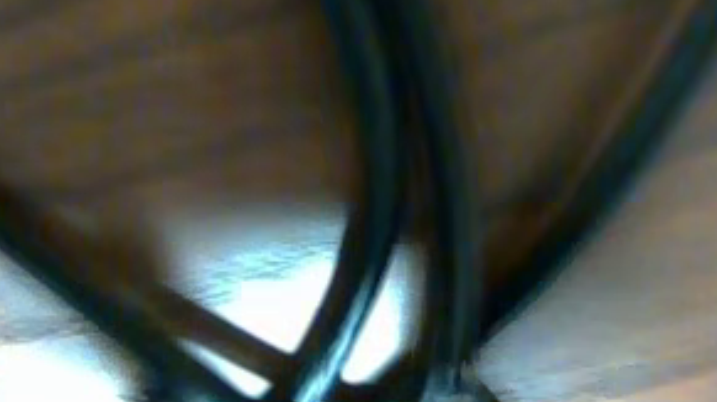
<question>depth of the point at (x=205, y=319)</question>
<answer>approx. 9.0 cm</answer>
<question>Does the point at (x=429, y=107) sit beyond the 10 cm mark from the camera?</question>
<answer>no</answer>
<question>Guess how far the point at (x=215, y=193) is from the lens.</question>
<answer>approx. 8.2 cm</answer>
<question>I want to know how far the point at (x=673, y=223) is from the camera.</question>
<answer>approx. 8.9 cm</answer>
